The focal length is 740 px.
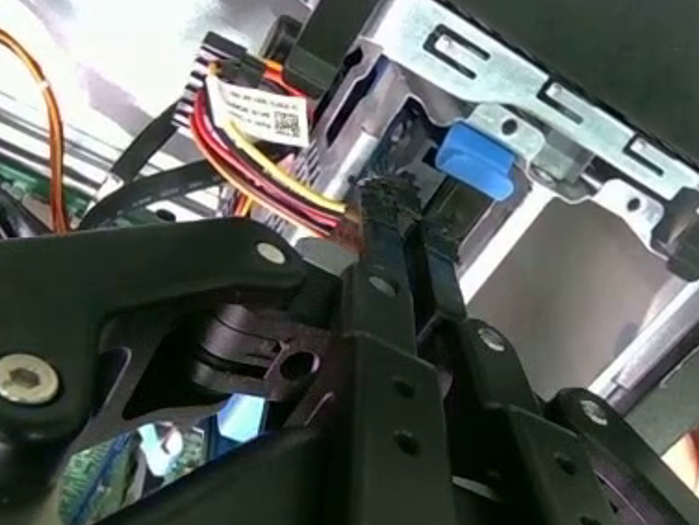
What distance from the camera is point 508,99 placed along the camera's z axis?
13.8cm

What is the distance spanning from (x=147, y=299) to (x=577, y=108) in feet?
0.299

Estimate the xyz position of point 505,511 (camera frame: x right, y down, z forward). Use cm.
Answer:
(1.9, 3.0, 8.9)

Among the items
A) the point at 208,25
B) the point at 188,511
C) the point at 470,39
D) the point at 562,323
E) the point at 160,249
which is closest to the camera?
the point at 188,511

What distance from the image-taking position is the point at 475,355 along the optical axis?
4.64 inches

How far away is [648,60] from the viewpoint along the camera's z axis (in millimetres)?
132

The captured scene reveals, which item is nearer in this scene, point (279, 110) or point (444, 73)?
point (444, 73)

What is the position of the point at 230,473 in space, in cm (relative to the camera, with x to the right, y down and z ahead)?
(-1.2, 2.2, 7.6)

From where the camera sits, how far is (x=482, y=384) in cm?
11.1

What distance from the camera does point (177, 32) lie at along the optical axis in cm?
28.8

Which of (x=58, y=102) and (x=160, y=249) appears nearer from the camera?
(x=160, y=249)

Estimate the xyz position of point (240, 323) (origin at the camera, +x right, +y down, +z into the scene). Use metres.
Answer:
(-0.016, 0.009, 0.106)

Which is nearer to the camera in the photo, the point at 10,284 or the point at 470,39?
the point at 10,284

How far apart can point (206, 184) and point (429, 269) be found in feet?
0.251

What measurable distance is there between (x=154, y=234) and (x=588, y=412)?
7.2 cm

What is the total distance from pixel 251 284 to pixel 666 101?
0.281 feet

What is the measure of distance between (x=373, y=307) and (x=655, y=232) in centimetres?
8.8

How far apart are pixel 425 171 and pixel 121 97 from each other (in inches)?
7.16

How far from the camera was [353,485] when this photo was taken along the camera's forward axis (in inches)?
2.85

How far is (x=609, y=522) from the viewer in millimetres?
85

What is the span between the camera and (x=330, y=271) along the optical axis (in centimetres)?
12.1

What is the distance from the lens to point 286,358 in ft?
0.368

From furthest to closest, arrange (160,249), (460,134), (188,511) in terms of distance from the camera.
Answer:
(460,134) → (160,249) → (188,511)
